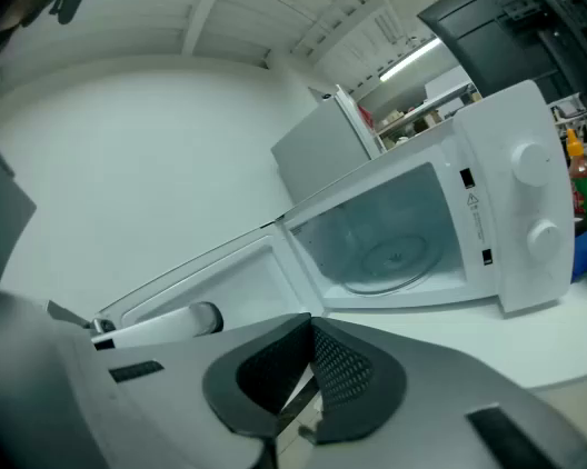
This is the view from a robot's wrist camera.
Input: Tell me the distance between the turntable plate near 393,253 and the surface at 416,176. Give it in cm. Round it. Write numbers in words.
Output: Twenty-one centimetres
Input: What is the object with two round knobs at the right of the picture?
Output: It is a white microwave oven.
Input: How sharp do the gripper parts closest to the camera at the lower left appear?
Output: Rather blurred
Input: Which has the lower depth value, the turntable plate near 393,253 or the surface at 187,192?
Output: The turntable plate near 393,253
Input: So how far is the surface at 187,192 from the surface at 441,330 in cm? Round it. Write numbers in words.
Output: One hundred centimetres
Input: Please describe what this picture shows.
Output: A tilted wide-angle view past a grey and black gripper shows a white appliance with its door open on a white surface, against a plain white wall.
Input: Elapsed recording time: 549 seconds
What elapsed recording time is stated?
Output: 549 seconds
Input: For this image, determine the depth of the surface at 210,196. Give it in cm. Round it. Write numbers in words.
Output: Eighty-two centimetres
